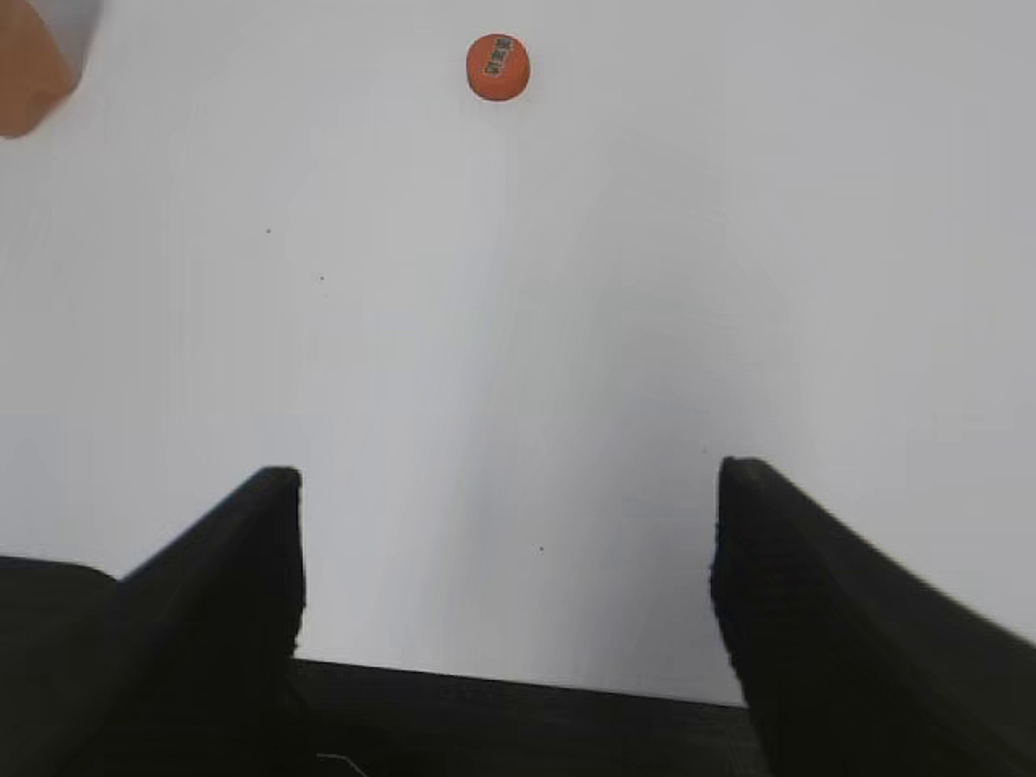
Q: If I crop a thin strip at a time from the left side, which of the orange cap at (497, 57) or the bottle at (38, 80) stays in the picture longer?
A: the orange cap
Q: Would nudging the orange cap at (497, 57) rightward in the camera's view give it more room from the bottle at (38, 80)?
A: yes
